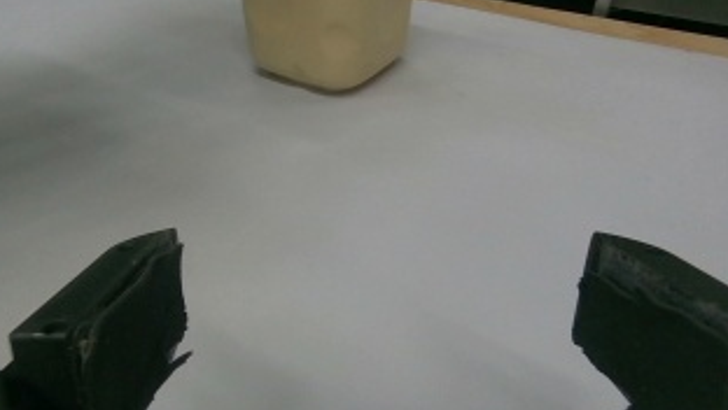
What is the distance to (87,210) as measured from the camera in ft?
0.715

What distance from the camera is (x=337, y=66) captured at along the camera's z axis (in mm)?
286

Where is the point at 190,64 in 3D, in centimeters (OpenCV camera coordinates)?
(-11.7, -9.4, 33.8)

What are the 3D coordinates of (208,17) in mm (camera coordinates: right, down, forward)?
(-124, -150, 405)

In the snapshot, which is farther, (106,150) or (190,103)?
(190,103)

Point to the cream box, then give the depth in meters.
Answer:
[327, 15], 0.269 meters

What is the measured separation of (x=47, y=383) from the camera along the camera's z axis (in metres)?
0.059

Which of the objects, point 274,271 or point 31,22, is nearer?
point 274,271

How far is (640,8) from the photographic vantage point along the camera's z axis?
5.054 feet

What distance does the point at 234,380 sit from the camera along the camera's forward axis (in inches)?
6.12

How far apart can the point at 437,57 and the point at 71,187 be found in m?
0.239

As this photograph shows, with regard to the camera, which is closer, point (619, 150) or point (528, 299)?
point (528, 299)

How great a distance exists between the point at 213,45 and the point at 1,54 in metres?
0.153

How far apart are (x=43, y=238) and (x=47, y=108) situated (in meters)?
0.123

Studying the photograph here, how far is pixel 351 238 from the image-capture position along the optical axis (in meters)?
0.208

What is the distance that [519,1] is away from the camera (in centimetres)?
167.1

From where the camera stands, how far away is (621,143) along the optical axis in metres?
0.267

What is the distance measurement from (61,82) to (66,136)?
0.071m
